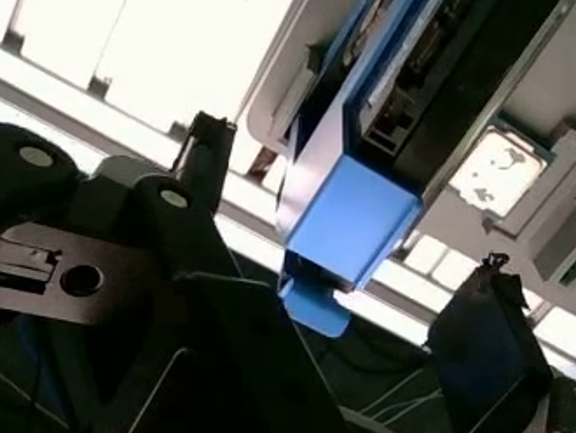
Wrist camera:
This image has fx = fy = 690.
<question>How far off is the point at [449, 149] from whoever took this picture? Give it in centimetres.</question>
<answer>15.2</answer>
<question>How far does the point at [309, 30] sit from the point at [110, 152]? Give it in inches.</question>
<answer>4.2</answer>
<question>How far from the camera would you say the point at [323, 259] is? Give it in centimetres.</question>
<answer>16.0</answer>
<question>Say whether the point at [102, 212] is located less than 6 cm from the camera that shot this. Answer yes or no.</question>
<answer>No</answer>
